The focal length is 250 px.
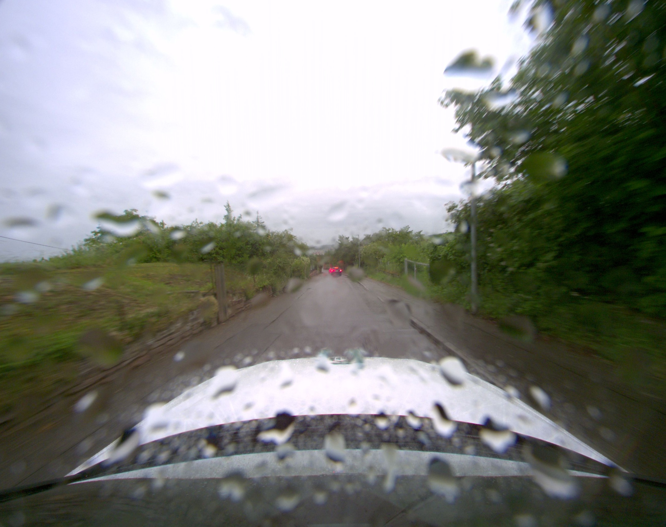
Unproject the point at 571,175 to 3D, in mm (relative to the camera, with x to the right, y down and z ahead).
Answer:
(2679, -978, 2859)

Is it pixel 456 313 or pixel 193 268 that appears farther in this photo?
pixel 193 268

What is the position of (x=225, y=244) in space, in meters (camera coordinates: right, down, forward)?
(-6.05, -0.95, 13.44)

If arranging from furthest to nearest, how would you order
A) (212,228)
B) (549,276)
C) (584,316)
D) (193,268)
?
(212,228)
(193,268)
(549,276)
(584,316)

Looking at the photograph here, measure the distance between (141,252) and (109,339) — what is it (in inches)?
591

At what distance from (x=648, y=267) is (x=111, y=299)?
921 cm

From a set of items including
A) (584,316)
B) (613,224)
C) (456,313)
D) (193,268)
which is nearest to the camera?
(613,224)

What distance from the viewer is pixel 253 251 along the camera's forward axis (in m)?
14.8

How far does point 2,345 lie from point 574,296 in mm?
8063

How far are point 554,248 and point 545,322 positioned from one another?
4.65 ft

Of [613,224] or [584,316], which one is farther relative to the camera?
[584,316]

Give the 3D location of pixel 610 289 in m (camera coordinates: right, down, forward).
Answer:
(4.58, 0.46, 4.19)

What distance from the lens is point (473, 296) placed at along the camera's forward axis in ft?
23.7

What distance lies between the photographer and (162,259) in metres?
13.7

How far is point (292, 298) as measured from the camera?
1202cm

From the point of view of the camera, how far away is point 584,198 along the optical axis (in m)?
3.74

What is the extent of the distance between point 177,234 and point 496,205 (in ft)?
53.2

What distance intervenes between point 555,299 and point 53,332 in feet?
26.6

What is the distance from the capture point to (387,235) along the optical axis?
126ft

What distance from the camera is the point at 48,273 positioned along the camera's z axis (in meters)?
7.73

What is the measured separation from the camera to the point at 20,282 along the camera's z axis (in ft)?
16.6

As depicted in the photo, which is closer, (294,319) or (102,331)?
(102,331)

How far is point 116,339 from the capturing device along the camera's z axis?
351cm
